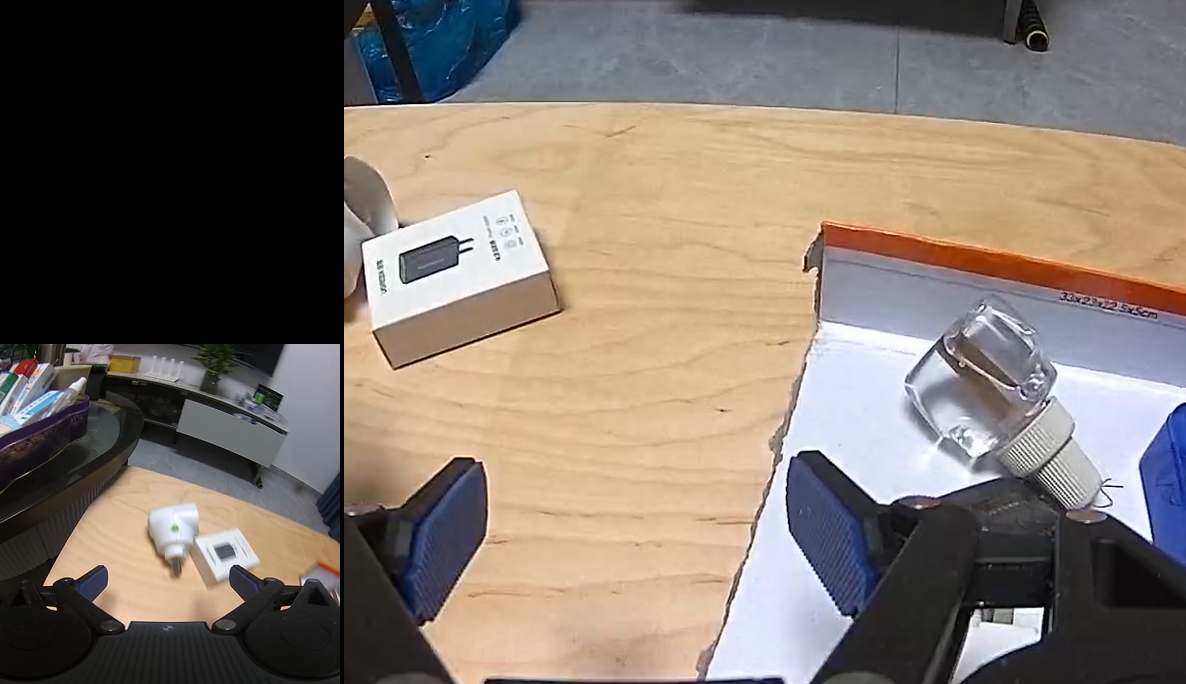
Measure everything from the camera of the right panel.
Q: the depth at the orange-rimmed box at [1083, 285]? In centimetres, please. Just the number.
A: 26.1
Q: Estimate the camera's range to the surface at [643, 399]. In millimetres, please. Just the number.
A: 287
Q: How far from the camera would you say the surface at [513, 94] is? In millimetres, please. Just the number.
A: 1124
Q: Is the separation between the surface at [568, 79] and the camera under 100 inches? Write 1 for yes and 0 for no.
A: 1
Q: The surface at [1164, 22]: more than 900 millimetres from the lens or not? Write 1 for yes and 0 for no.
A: 1
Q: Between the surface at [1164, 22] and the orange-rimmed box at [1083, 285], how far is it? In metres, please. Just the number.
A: 1.377
